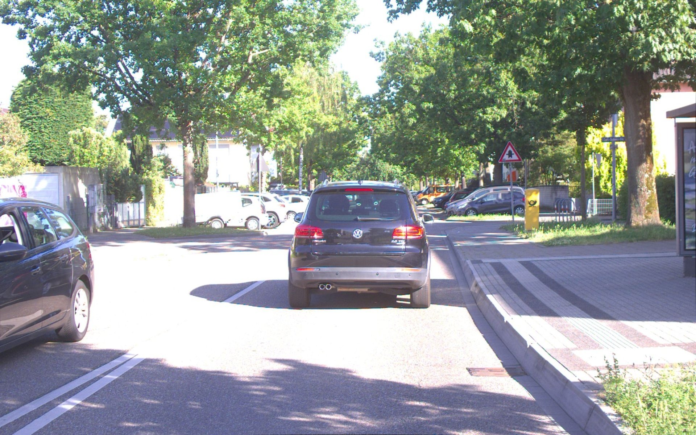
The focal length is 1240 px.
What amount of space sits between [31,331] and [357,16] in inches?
1327

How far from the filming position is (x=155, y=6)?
3964cm

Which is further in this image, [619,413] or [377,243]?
[377,243]

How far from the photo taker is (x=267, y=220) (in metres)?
51.8

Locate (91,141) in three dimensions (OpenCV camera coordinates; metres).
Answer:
(-12.76, -3.56, 62.25)

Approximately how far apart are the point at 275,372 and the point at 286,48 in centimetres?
3295

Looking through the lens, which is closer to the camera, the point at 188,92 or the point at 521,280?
the point at 521,280

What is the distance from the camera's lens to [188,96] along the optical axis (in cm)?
4356

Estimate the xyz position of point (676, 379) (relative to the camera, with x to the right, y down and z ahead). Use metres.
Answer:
(2.16, 1.08, 8.13)

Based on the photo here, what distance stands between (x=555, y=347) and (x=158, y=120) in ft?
113

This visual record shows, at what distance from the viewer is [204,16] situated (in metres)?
42.2

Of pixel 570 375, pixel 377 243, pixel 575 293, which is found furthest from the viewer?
pixel 575 293

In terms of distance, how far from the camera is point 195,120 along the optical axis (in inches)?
1787

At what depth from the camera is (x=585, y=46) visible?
28.5 m

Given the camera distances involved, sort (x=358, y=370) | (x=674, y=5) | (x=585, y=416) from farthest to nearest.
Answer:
(x=674, y=5) → (x=358, y=370) → (x=585, y=416)

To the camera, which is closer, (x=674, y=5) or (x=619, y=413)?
(x=619, y=413)

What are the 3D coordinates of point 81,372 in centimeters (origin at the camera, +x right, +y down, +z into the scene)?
(-224, 135, 1057)

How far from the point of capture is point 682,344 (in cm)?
1095

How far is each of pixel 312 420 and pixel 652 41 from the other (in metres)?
21.1

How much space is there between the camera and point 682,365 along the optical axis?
9.75m

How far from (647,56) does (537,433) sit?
18.2m

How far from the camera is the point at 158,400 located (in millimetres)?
9238

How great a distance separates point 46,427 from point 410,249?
7.52m
